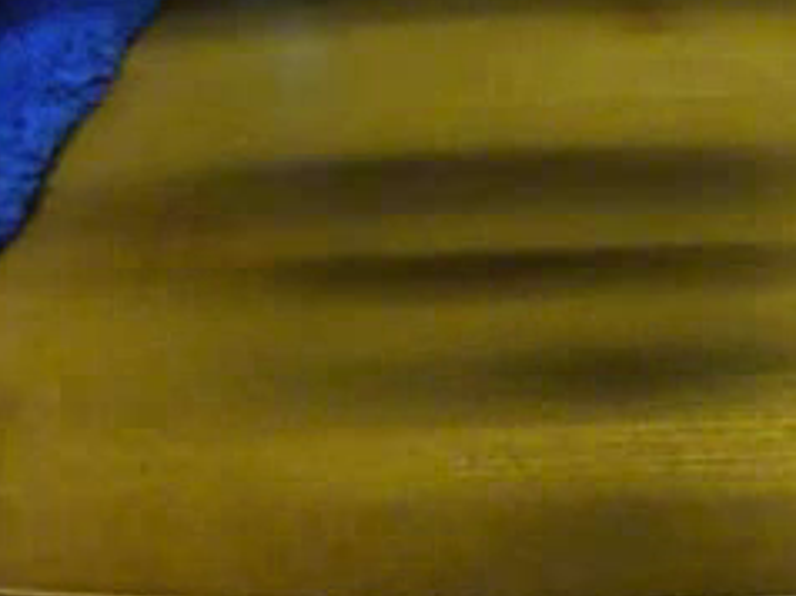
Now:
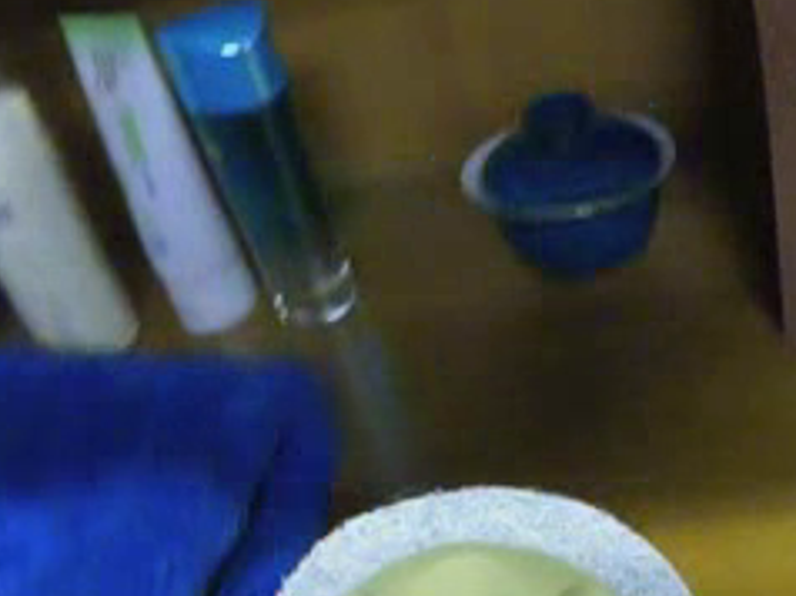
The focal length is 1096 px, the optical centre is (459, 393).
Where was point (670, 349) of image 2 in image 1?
out of view
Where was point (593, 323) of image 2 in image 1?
out of view
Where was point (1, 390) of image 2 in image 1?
out of view
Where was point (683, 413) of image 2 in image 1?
out of view
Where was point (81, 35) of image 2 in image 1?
out of view
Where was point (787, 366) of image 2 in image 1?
out of view
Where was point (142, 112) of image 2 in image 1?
out of view
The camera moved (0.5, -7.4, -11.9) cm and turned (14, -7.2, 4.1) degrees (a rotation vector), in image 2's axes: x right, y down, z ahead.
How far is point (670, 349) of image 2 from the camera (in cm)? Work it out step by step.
In image 1: out of view, so can't triangulate
Depth ≈ 35.4 cm
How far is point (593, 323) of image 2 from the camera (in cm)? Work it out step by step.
In image 1: out of view, so can't triangulate
Depth ≈ 37.6 cm
